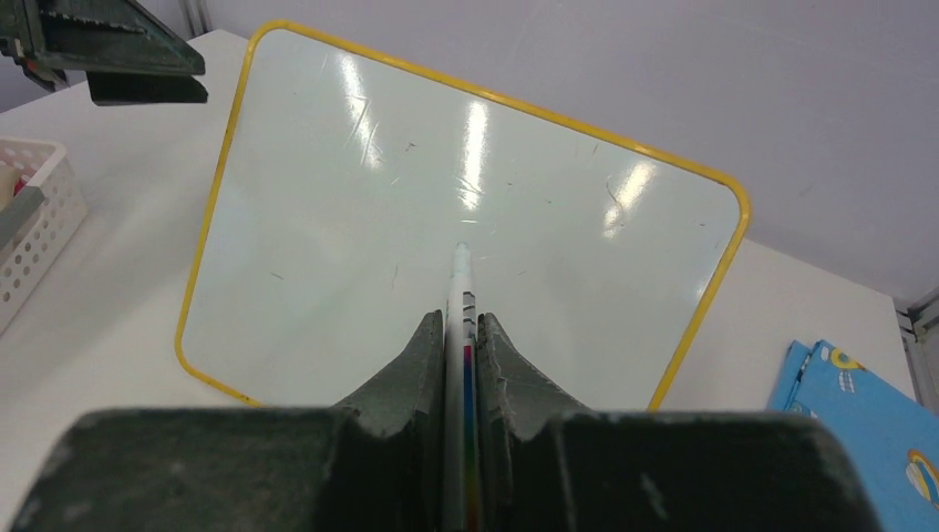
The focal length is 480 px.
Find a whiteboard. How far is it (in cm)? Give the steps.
Pixel: (385, 163)
Endpoints: (212, 193), (683, 353)
Span in pixels = √((683 - 212)² + (353 - 193)²) = 497 px
True span ≈ 34.3 cm
Depth = focal length · true span / span in pixels = 480 · 34.3 / 497 = 33.1 cm
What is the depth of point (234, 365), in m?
0.368
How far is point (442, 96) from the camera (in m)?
0.307
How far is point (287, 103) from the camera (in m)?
0.330
